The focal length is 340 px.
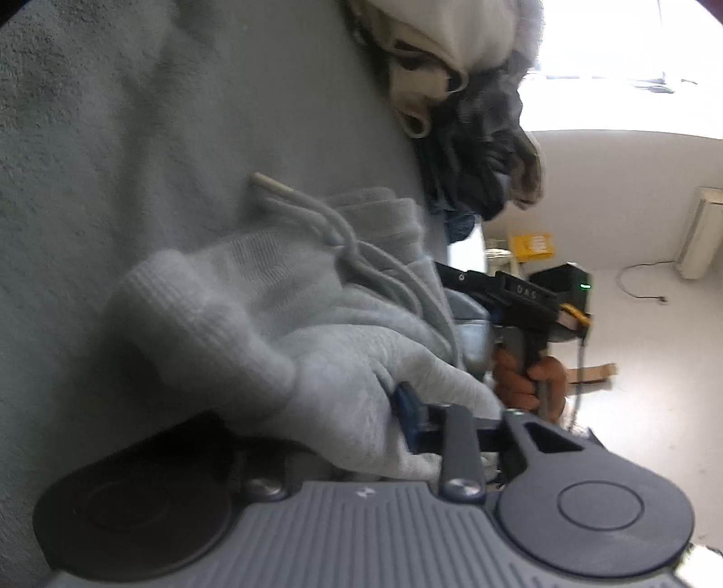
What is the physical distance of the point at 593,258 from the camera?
2.27 metres

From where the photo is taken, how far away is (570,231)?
83.21 inches

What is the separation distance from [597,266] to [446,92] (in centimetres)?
276.8

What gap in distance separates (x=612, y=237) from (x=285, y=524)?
286.0 centimetres

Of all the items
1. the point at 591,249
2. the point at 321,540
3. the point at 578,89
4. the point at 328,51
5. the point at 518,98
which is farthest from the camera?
the point at 591,249

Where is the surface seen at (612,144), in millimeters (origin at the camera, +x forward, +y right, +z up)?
(1497, 1554, 1052)

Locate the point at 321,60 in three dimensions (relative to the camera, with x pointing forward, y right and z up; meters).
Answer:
(0.175, -0.028, 0.164)

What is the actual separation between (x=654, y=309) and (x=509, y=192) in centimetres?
262.2

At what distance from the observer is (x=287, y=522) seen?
0.05 meters

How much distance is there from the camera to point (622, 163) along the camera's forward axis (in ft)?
5.14

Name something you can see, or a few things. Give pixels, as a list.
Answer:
- grey bedspread [113,136]
- grey sweatshirt [253,317]

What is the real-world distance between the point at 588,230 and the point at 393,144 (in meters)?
2.46

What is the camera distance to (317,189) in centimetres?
17.6

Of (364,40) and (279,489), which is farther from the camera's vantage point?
(364,40)

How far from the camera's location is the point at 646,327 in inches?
75.35

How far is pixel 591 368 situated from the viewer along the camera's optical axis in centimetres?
191.1

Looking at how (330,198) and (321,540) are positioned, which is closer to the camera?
(321,540)

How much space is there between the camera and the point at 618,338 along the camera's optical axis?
1.98 metres
